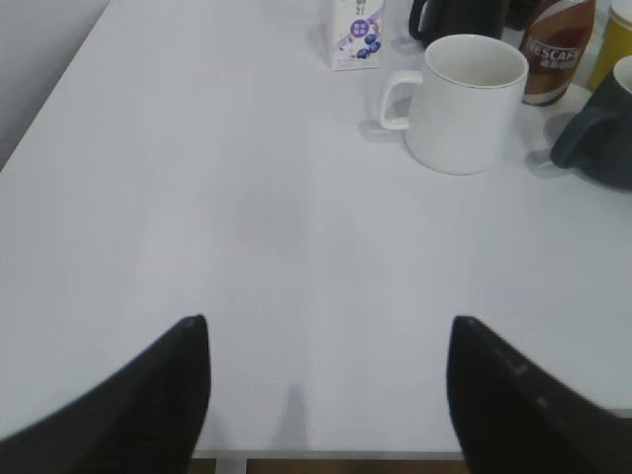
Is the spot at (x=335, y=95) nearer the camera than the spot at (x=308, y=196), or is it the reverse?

the spot at (x=308, y=196)

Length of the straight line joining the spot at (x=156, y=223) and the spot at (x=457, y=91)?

250 millimetres

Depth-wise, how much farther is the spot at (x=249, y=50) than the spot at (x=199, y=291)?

219 millimetres

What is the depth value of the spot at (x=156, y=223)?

379 millimetres

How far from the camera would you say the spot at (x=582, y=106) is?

488 millimetres

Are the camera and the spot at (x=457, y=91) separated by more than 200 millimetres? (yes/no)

yes

